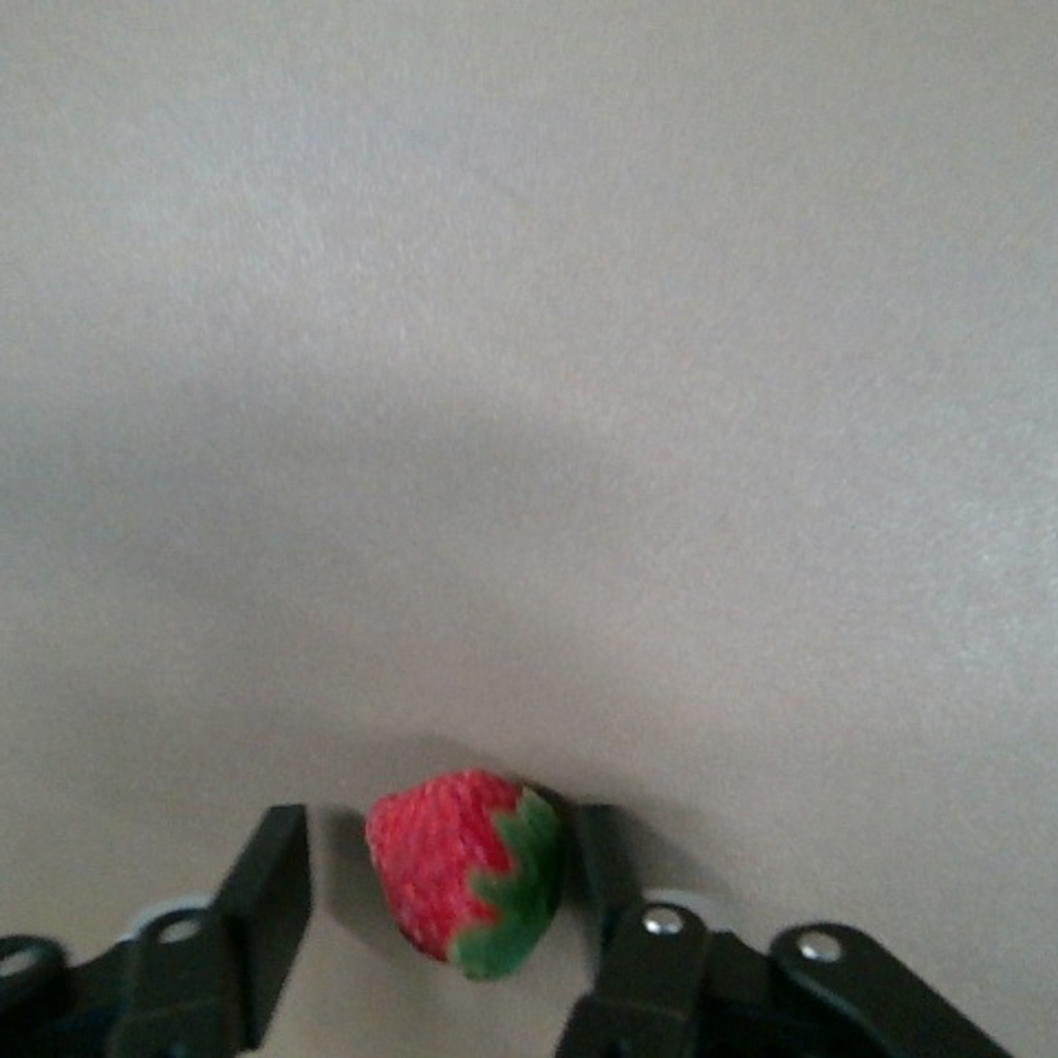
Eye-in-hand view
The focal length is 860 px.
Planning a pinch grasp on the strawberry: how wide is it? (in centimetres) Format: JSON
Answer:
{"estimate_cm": 3.1}
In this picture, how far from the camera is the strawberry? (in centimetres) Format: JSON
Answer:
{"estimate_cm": 13.0}
